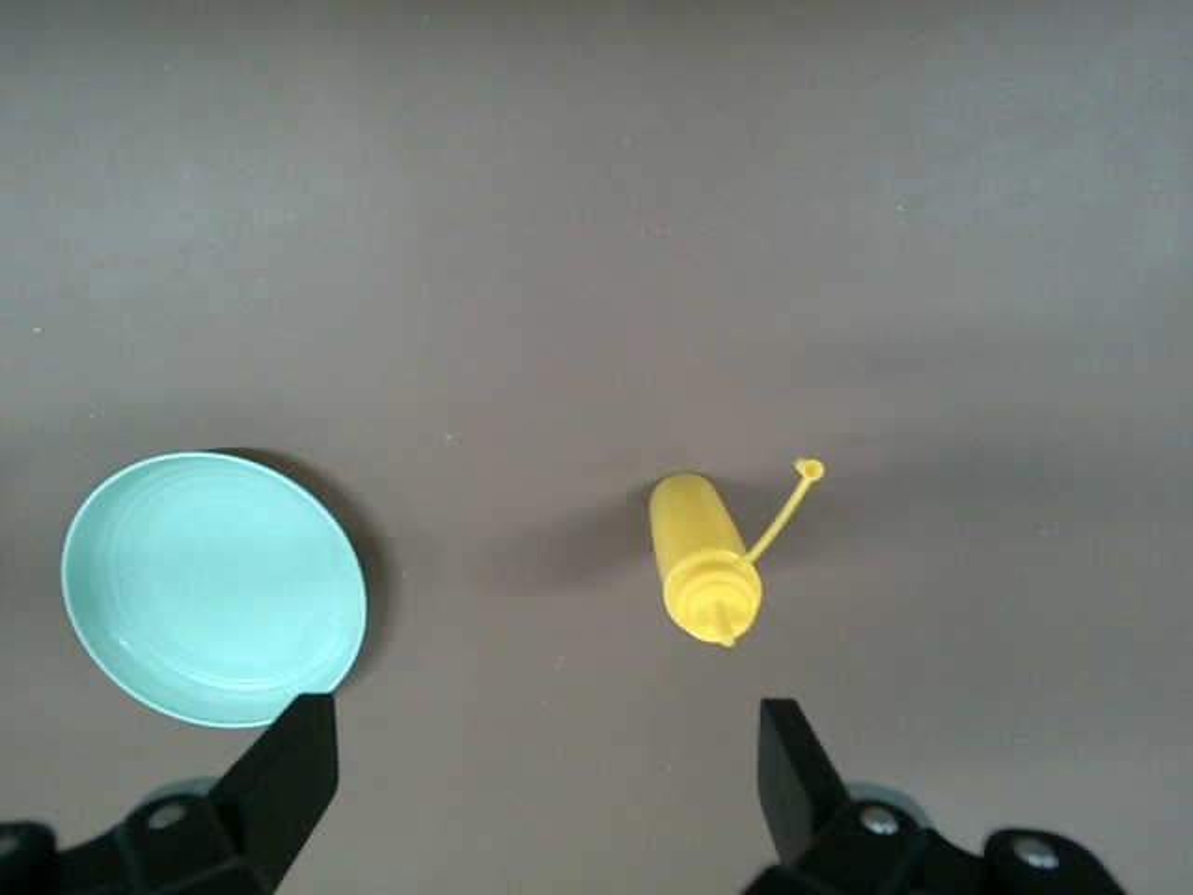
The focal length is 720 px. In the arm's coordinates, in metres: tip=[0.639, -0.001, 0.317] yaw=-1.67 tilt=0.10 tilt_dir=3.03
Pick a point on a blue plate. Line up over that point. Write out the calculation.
Blue plate: at (213, 582)
Where the gripper would land: (579, 436)
Error right in the picture ≈ -0.253 m
Error up in the picture ≈ -0.097 m
Picture right, in the arm's axes = (cos(yaw), sin(yaw)) = (cos(-1.67), sin(-1.67)) = (-0.099, -0.995)
Picture up, in the arm's axes = (-sin(yaw), cos(yaw)) = (0.995, -0.099)
Move = error right × picture right + error up × picture up = -0.253 × (-0.099, -0.995) + (-0.097) × (0.995, -0.099) = (-0.071, 0.261) m
Goal = tip + move = (0.639, -0.001) + (-0.071, 0.261) = (0.568, 0.260) m
Distance to move = √((-0.071)² + 0.261²) = 0.270 m
Lined up to begin with (within 0.02 m)? 0.270 ≥ 0.02, so no
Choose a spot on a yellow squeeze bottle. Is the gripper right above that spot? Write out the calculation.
Yellow squeeze bottle: at (705, 567)
Where the gripper would land: (579, 436)
Error right in the picture ≈ 0.062 m
Error up in the picture ≈ -0.036 m
Picture right, in the arm's axes = (cos(yaw), sin(yaw)) = (cos(-1.67), sin(-1.67)) = (-0.099, -0.995)
Picture up, in the arm's axes = (-sin(yaw), cos(yaw)) = (0.995, -0.099)
Move = error right × picture right + error up × picture up = 0.062 × (-0.099, -0.995) + (-0.036) × (0.995, -0.099) = (-0.042, -0.058) m
Goal = tip + move = (0.639, -0.001) + (-0.042, -0.058) = (0.597, -0.059) m
Distance to move = √((-0.042)² + (-0.058)²) = 0.072 m
Lined up (within 0.02 m)? 0.072 ≥ 0.02, so no
